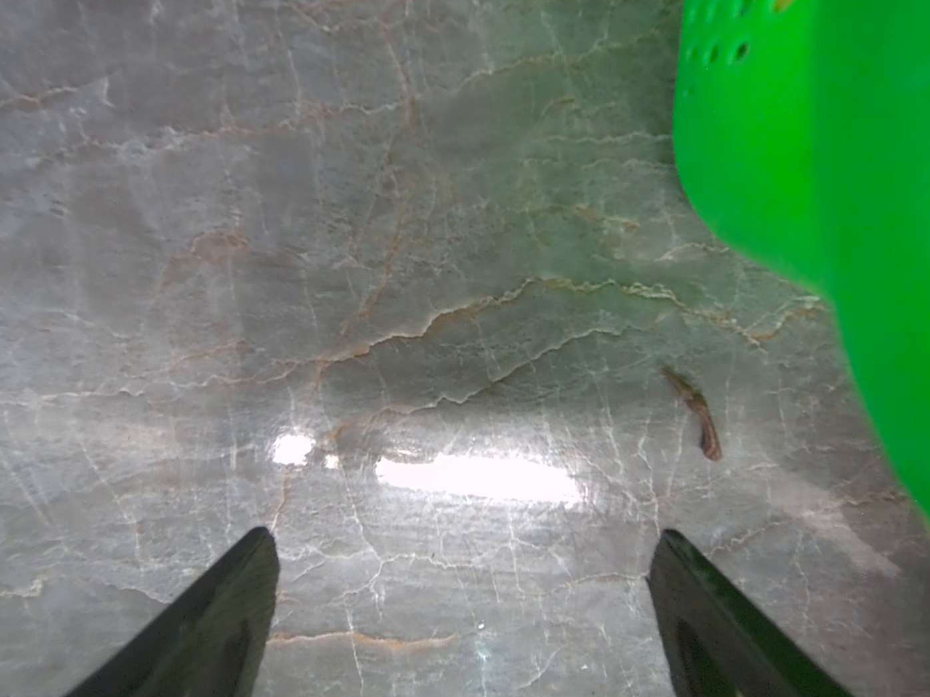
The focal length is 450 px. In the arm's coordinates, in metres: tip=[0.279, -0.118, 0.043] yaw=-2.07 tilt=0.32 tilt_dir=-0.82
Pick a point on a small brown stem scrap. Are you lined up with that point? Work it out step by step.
Small brown stem scrap: at (694, 398)
Spot straight below the gripper: (443, 464)
Gap right in the picture ≈ 0.074 m
Gap up in the picture ≈ 0.017 m
Picture right, in the arm's axes = (cos(yaw), sin(yaw)) = (cos(-2.07), sin(-2.07)) = (-0.479, -0.878)
Picture up, in the arm's axes = (-sin(yaw), cos(yaw)) = (0.878, -0.479)
Move = gap right · picture right + gap up · picture up = 0.074 · (-0.479, -0.878) + 0.017 · (0.878, -0.479) = (-0.021, -0.073) m
New position = tip + move = (0.279, -0.118) + (-0.021, -0.073) = (0.258, -0.191) m
Distance to move = √((-0.021)² + (-0.073)²) = 0.076 m
Lined up (within 0.02 m)? 0.076 ≥ 0.02, so no
